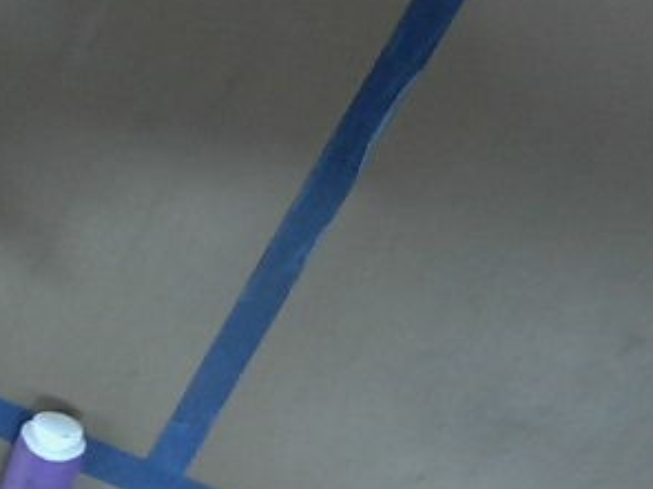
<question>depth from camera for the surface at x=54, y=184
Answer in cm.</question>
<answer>Around 22.7 centimetres</answer>
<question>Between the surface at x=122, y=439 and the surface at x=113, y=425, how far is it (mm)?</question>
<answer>Around 4 millimetres</answer>
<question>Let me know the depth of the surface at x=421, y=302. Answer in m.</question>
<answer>Around 0.246 metres</answer>
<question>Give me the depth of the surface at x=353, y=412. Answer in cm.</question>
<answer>Around 25.3 centimetres</answer>
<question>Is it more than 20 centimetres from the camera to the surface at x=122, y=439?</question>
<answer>Yes</answer>
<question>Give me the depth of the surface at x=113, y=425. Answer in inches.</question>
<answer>Around 9.7 inches</answer>
